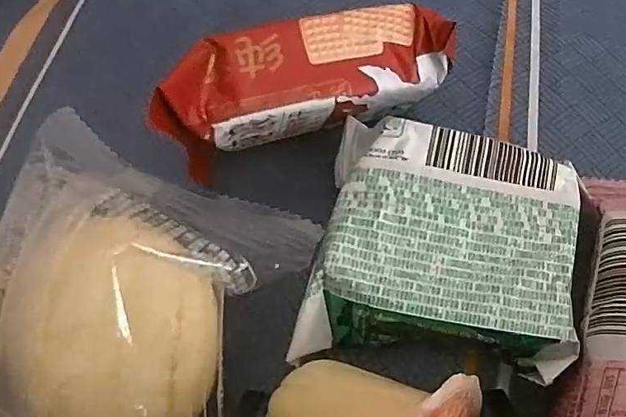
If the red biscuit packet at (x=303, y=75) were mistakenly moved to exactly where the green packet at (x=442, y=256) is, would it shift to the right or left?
Right
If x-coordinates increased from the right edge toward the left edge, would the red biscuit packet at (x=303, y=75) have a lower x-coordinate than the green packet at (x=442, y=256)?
No
